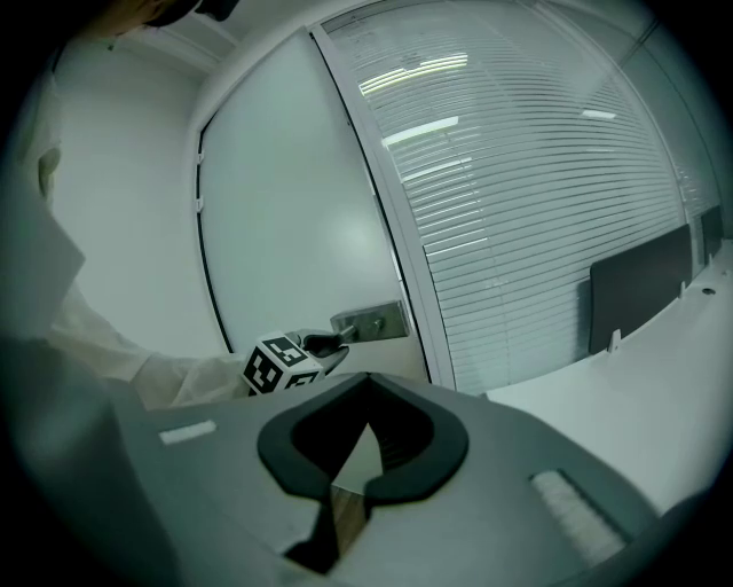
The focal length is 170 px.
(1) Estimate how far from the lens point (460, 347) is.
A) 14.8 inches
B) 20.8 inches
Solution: A
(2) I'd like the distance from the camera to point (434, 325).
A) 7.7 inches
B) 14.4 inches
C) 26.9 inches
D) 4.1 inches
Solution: B
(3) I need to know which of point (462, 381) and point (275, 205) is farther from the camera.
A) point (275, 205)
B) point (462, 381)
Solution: A
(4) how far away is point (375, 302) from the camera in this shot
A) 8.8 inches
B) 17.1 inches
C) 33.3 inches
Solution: B
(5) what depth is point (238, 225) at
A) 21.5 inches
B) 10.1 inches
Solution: A
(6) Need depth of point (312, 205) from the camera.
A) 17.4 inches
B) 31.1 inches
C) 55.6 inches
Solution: A
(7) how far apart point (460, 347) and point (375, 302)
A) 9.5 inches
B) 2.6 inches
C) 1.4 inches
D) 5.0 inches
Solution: A
